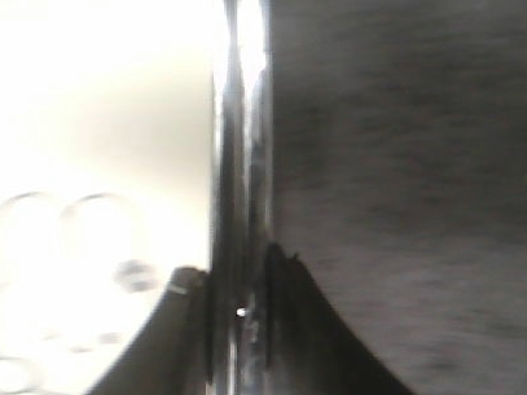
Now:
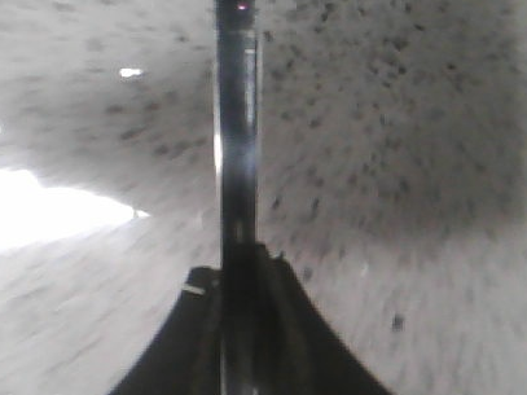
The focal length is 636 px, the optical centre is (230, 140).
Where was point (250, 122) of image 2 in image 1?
moved
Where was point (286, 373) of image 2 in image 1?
on the gripper
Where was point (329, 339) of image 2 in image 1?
on the gripper
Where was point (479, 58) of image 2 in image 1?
out of view
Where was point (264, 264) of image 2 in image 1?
on the gripper
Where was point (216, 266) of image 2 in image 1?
on the gripper
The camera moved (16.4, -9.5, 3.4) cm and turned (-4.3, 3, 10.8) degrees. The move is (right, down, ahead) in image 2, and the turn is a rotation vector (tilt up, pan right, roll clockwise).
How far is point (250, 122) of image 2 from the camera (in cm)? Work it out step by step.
Match in image 1: it moved, so can't triangulate
Depth ≈ 13.4 cm
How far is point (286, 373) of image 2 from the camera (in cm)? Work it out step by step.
Match in image 1: it moves with the camera, so can't triangulate
Depth ≈ 7.9 cm
